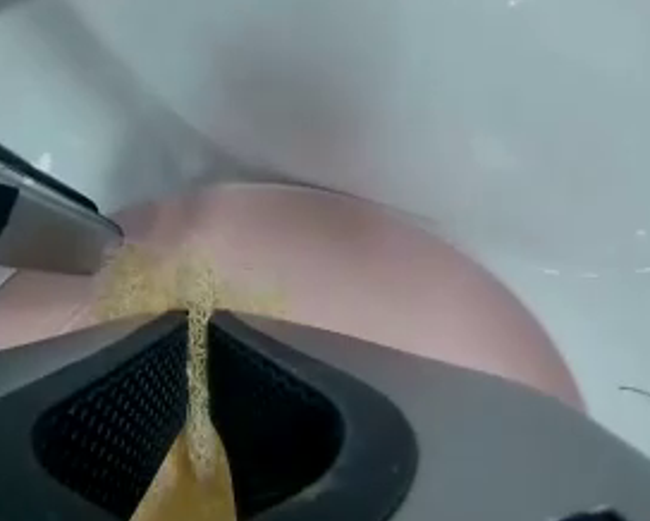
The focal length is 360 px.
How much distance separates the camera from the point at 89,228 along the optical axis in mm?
141

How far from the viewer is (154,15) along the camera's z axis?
0.438 ft

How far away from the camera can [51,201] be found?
0.386 ft

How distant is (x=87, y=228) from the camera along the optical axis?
0.457ft

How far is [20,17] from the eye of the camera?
4.87 inches

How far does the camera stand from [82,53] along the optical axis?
0.508 feet

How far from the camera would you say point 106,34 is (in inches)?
5.81

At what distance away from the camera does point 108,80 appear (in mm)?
169

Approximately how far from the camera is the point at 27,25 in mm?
129
